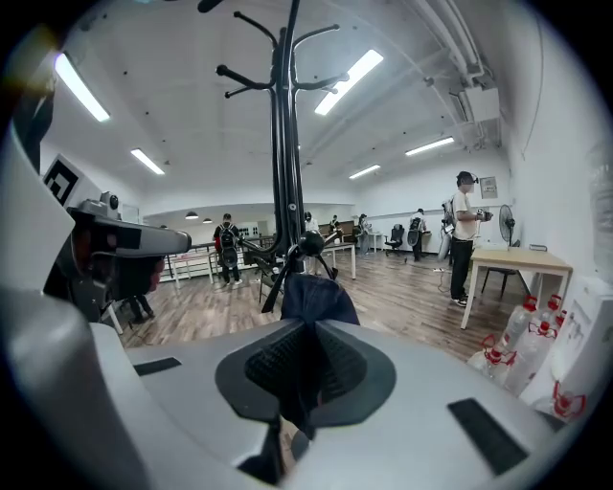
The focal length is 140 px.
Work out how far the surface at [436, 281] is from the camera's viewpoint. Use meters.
The surface at [436, 281] sits about 2.37m away.
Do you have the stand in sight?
yes
